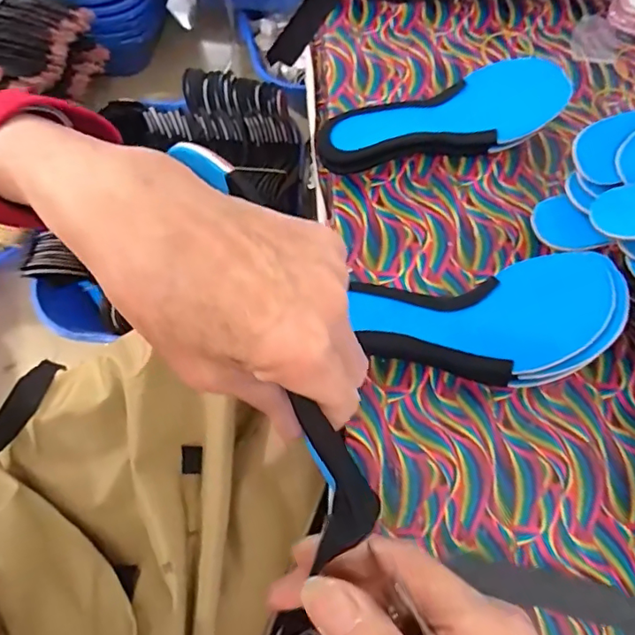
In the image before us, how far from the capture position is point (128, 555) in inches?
17.07

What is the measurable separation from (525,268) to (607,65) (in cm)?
32.4

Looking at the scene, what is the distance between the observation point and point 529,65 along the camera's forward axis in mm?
476

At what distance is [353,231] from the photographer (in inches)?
17.79

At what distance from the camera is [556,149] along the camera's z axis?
50.4 cm

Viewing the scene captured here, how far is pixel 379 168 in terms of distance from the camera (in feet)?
1.58

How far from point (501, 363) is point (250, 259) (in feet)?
0.81

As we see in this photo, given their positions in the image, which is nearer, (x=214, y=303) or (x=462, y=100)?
(x=214, y=303)

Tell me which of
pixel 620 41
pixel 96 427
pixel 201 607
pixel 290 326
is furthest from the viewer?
pixel 620 41

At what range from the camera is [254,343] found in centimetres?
16.8

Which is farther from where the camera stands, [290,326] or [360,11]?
[360,11]

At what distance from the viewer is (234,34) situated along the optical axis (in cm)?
146.8

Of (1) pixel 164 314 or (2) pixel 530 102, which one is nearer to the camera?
(1) pixel 164 314

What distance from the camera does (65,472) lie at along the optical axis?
1.452 feet

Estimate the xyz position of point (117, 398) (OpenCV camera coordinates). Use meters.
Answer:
(-0.173, 0.070, 0.448)

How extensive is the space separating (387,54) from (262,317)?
1.588 ft

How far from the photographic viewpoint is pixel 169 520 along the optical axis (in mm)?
432

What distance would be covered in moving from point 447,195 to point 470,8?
261 mm

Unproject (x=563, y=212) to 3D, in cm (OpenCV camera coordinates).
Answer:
(19.1, -8.1, 40.3)

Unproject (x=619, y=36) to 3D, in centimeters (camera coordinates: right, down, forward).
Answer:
(33.2, -30.9, 57.1)

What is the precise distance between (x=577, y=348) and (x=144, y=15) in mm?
1393

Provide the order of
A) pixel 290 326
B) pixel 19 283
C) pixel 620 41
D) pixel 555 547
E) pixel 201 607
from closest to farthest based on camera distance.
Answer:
1. pixel 290 326
2. pixel 555 547
3. pixel 201 607
4. pixel 620 41
5. pixel 19 283

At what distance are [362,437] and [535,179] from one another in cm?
29.0
